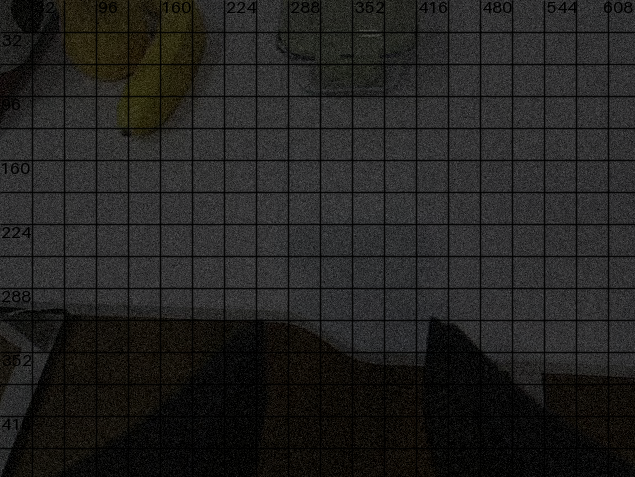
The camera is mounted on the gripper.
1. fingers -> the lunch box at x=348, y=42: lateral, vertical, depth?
1.0 cm to the right / 4.4 cm up / 31.7 cm forward
